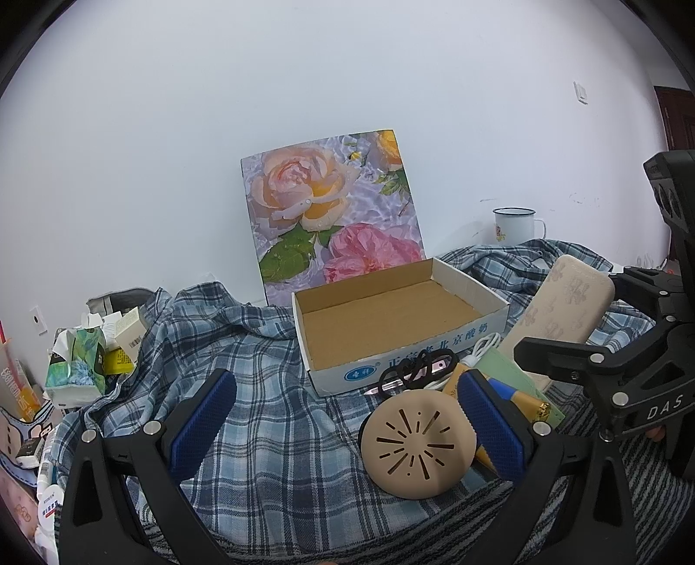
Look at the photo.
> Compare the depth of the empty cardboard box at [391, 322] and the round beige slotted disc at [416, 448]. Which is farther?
The empty cardboard box, by depth.
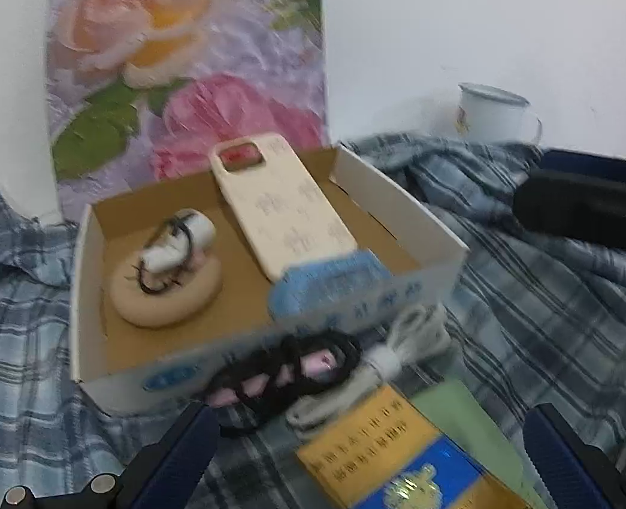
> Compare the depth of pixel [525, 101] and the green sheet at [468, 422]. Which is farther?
Pixel [525, 101], by depth.
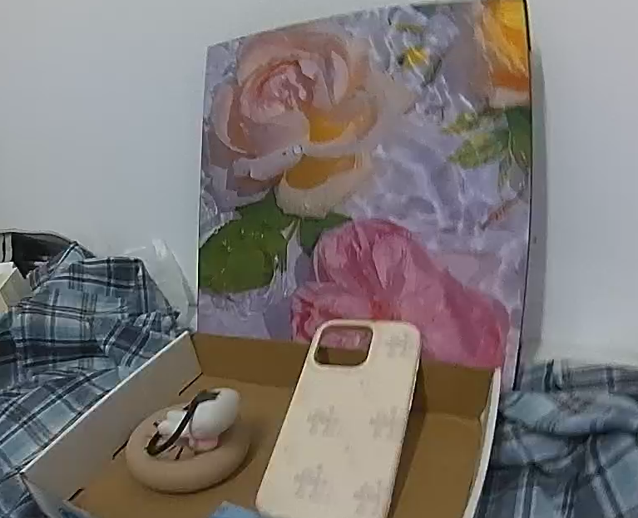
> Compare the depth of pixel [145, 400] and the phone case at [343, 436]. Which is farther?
Pixel [145, 400], by depth.
